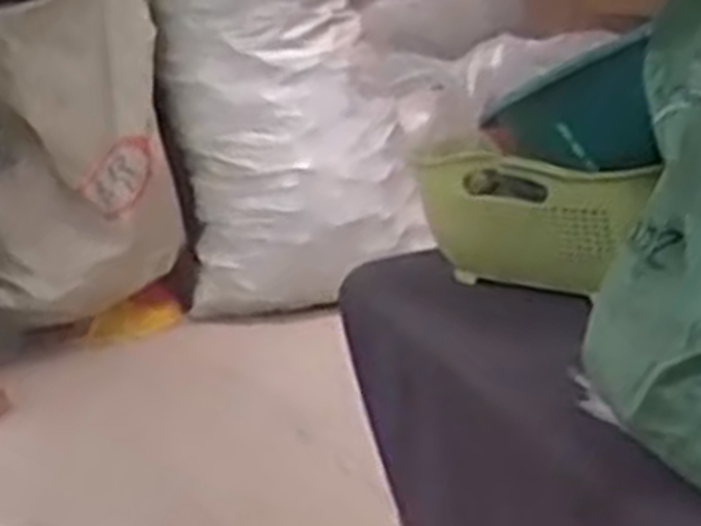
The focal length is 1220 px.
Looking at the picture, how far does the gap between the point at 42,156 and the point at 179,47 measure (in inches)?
13.45

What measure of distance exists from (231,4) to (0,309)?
28.57 inches

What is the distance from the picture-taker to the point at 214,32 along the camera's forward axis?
2.343m

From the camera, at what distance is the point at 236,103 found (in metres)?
2.372

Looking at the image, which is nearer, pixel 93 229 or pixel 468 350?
pixel 468 350

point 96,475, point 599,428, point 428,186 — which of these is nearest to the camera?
point 599,428

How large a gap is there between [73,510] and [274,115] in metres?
0.950

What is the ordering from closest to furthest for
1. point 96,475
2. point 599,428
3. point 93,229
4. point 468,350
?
point 599,428
point 468,350
point 96,475
point 93,229

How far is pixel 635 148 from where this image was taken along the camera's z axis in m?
0.861

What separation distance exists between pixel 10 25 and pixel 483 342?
159.0 centimetres

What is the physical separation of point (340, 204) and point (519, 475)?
69.94 inches

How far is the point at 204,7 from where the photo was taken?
2.320 m

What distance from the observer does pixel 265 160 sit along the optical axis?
2.398m

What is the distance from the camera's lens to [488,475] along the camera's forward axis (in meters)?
0.701

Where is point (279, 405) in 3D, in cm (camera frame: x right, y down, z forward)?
(-11.3, 22.6, 194.2)

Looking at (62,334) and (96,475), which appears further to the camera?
(62,334)

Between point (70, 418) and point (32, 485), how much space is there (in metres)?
0.244

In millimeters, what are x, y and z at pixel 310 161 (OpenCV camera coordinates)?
(-78, -197, 2382)

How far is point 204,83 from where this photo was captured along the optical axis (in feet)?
7.742

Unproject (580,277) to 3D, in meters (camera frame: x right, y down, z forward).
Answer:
(0.167, 0.011, 0.896)

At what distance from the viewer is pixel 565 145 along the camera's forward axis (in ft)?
2.810

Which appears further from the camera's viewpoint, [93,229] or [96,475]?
[93,229]

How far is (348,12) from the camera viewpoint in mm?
2579
